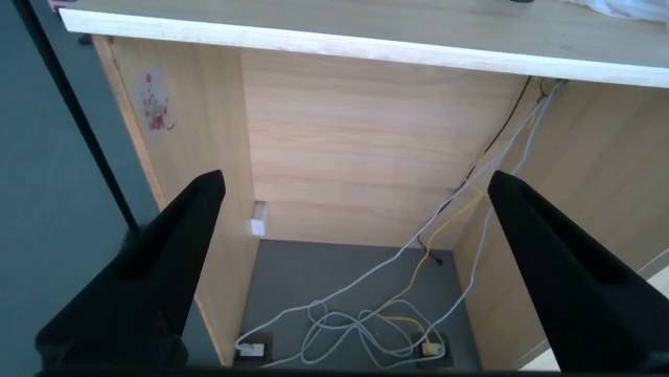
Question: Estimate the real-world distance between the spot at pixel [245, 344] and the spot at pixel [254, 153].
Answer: 573 mm

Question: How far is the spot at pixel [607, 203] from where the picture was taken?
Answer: 681 mm

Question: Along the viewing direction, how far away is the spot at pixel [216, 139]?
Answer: 661 mm

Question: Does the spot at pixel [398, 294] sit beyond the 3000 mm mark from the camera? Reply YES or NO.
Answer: NO

